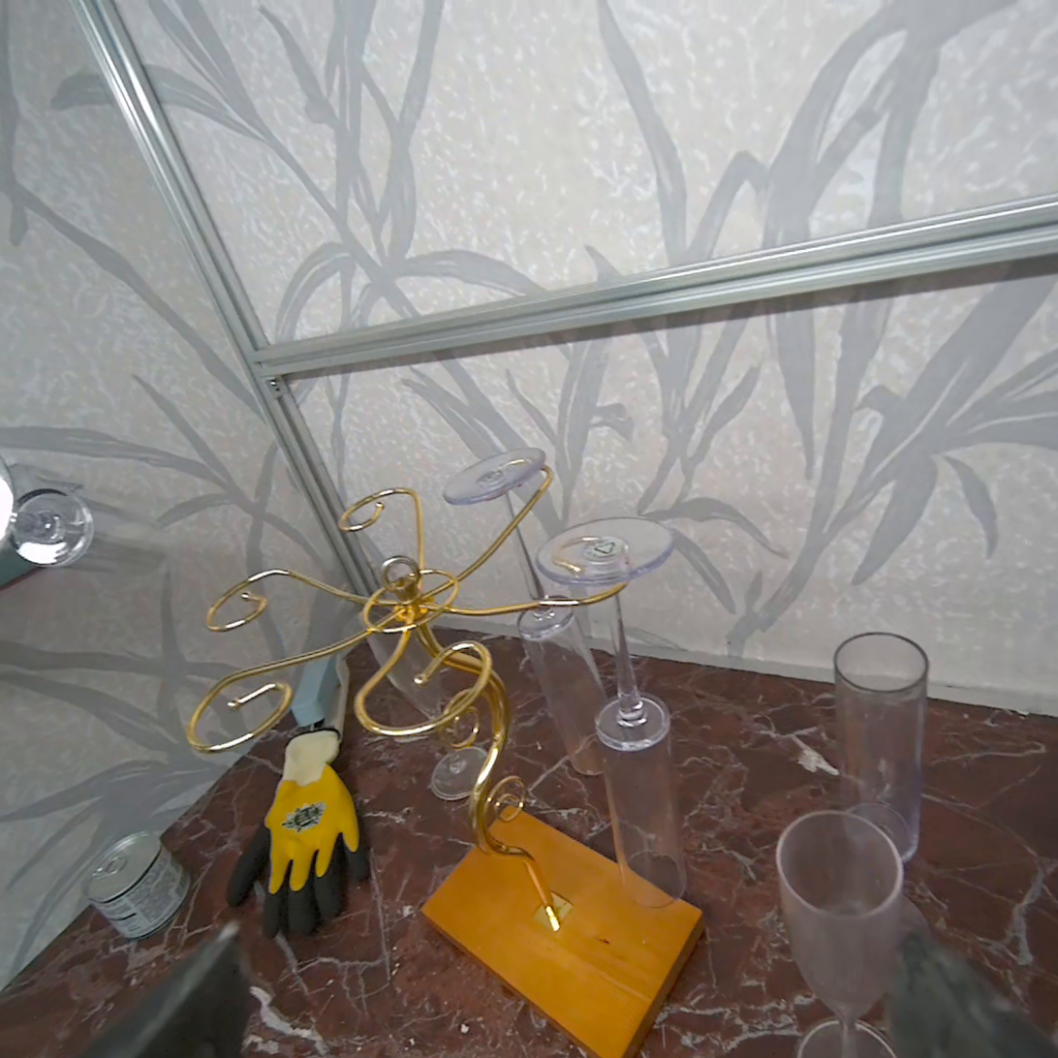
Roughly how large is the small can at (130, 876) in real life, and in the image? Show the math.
Real size ~ 9.3 cm
Opposite edges: (106, 851), (170, 918)
Size in the image = sqrt((170 - 106)**2 + (918 - 851)**2) = 93 px
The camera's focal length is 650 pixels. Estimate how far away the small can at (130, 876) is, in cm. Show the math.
Distance from the camera = focal length * real size / size in the image = 650 * 9.3 / 93 = 65.0 cm
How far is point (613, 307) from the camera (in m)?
0.586
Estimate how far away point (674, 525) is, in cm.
72.7
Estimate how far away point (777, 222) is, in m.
0.522
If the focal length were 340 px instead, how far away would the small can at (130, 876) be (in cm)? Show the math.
Distance from the camera = focal length * real size / size in the image = 340 * 9.3 / 93 = 34.0 cm
